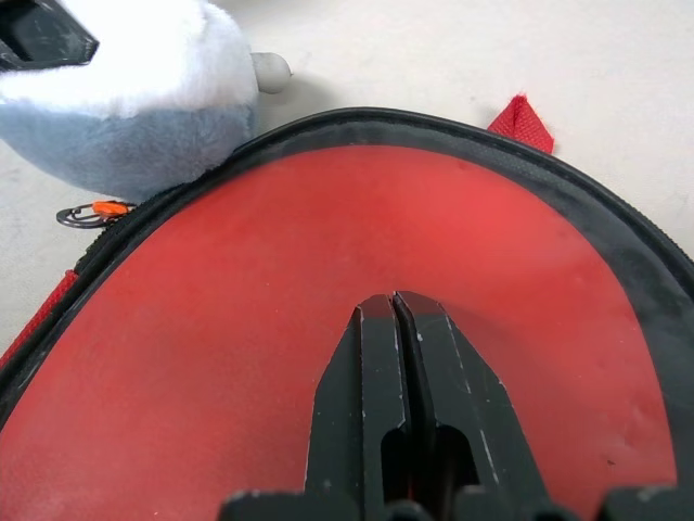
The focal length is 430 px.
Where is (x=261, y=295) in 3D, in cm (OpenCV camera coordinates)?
(-2.1, 0.9, 11.4)

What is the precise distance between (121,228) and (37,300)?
51 mm

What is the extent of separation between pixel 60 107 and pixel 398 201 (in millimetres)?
95

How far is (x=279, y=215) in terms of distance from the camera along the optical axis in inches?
4.91

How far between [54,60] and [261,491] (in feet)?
0.391

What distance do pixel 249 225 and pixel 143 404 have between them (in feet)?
0.177

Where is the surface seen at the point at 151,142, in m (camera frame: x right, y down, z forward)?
(-0.056, -0.034, 0.125)

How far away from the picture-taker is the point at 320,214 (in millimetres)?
124

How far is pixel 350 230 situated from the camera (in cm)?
12.0

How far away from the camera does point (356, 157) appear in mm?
131

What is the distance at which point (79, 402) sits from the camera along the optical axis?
0.343 feet

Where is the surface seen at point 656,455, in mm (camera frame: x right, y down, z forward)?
(63, 39, 86)

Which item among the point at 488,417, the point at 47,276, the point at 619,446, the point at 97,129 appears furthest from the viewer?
the point at 47,276

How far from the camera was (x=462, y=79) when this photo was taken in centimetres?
16.6

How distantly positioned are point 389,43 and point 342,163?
0.086m

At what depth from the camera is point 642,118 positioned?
0.144m

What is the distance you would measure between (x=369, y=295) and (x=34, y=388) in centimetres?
8.8

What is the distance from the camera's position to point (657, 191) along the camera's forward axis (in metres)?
0.131

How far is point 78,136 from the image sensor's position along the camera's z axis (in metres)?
0.118

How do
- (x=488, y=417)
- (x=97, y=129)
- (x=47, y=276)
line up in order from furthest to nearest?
(x=47, y=276) > (x=97, y=129) > (x=488, y=417)

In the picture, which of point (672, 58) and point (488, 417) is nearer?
point (488, 417)

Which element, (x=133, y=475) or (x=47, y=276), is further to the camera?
(x=47, y=276)
